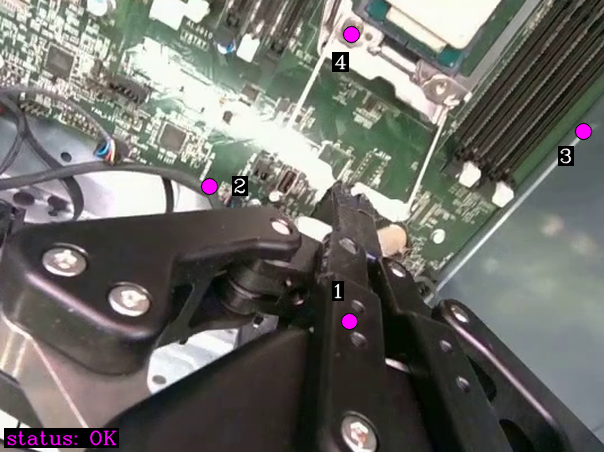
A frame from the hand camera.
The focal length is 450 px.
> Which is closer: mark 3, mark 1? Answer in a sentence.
Comparing mark 3 and mark 1, the smaller distance from the camera belongs to mark 1.
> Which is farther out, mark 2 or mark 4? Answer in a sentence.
Out of mark 2 and mark 4, the one further from the camera is mark 2.
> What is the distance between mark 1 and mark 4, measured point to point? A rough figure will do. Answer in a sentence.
Measured point to point, mark 1 and mark 4 are 143 mm apart.
